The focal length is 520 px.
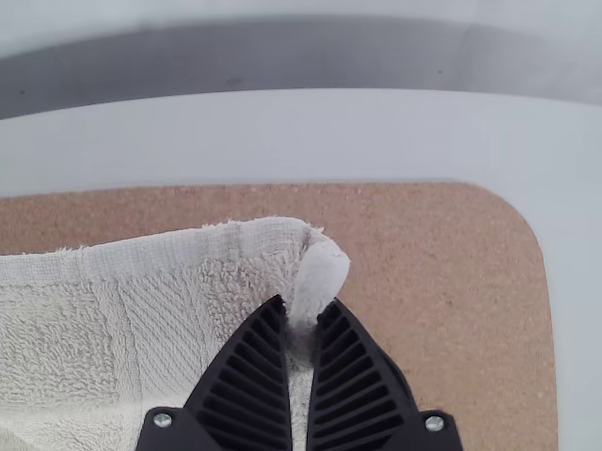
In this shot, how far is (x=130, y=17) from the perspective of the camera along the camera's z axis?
374 mm

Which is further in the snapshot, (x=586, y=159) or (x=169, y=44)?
(x=169, y=44)

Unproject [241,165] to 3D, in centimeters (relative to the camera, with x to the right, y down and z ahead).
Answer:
(-3.1, -3.3, 24.0)

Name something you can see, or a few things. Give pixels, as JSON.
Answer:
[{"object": "towel", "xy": [150, 329]}]

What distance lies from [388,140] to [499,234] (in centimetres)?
7.1

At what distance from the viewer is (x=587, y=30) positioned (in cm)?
38.8

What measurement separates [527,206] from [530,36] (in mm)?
263

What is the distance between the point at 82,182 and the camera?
239 mm

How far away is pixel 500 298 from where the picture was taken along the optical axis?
21.4cm

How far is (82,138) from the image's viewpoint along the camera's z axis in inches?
9.91

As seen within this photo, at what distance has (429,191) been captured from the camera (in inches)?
9.20

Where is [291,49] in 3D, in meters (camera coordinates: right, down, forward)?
(-0.015, -0.163, 0.424)

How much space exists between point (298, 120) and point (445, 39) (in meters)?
0.240

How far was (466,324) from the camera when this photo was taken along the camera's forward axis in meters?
0.209

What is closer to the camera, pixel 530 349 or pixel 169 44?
pixel 530 349

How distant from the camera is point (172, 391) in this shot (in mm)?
185

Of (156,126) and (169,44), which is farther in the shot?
(169,44)

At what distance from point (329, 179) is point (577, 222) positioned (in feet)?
0.423
